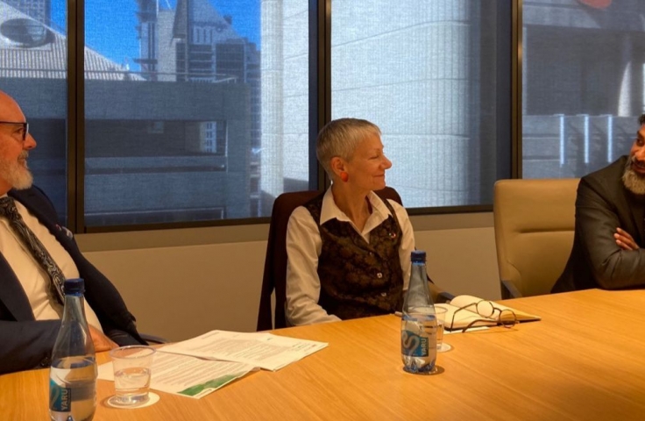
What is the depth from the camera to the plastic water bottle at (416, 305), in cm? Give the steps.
Edge pixels: (419, 250), (418, 373)
Physical size parallel to the image plane ≈ 27.3 cm
Size in the image = √((419 − 418)² + (373 − 250)²) = 123 px
Focal length ≈ 730 px
Distance = focal length × physical size / size in the image = 730 × 27.3 / 123 = 162.0 cm
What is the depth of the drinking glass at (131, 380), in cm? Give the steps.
Edge pixels: (131, 345), (131, 407)
Physical size parallel to the image plane ≈ 12.4 cm
Size in the image = 407 − 345 = 62 px
Distance = focal length × physical size / size in the image = 730 × 12.4 / 62 = 146.0 cm
